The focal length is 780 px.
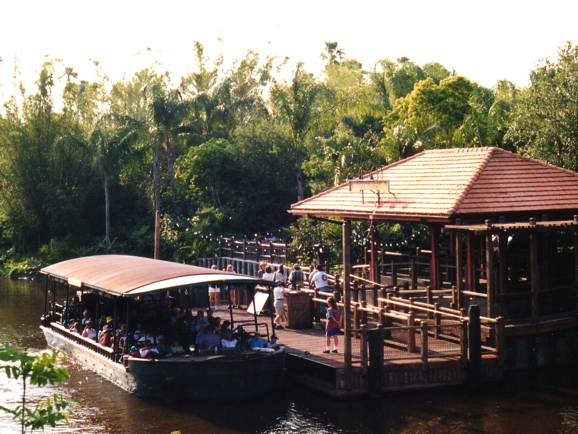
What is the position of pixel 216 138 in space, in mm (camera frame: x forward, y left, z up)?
(46171, 4278, 4612)

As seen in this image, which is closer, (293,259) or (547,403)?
(547,403)

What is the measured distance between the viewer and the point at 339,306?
20105 millimetres

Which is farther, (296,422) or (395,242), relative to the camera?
(395,242)

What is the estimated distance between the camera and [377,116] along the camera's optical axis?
147 feet

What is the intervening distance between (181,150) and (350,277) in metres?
30.9

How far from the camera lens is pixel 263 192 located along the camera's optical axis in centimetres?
4285

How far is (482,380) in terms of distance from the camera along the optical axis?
17.2 m

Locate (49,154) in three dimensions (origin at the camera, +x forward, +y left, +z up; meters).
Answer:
(49.02, 15.11, 3.93)

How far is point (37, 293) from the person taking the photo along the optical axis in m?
36.8

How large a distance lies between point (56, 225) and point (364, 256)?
2609 cm

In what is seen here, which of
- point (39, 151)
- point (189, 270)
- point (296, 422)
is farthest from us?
point (39, 151)

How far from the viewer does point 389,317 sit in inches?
755

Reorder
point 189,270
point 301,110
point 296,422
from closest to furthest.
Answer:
point 296,422, point 189,270, point 301,110

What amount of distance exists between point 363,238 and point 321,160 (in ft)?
32.3

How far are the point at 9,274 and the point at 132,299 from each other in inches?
1137

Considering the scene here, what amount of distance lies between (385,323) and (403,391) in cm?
263

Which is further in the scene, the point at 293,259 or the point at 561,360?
the point at 293,259

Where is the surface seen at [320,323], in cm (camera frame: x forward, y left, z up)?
(2098, -83, -284)

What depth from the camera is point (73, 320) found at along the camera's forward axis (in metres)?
21.4

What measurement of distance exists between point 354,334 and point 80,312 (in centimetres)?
857

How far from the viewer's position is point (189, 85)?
47876 mm

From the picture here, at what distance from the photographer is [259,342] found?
16.8 m
